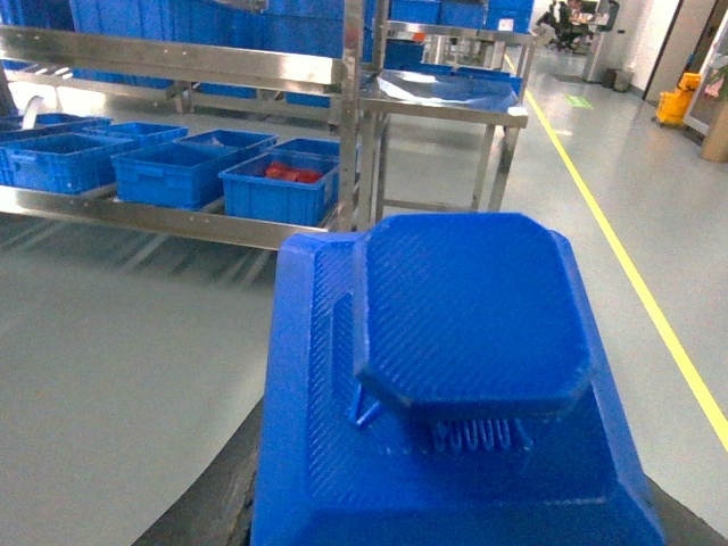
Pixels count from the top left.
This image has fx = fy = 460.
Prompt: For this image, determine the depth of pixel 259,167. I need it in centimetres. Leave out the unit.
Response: 189

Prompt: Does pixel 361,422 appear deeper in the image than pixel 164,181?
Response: No

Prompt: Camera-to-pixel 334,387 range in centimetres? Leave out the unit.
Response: 6

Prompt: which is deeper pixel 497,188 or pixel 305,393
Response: pixel 497,188

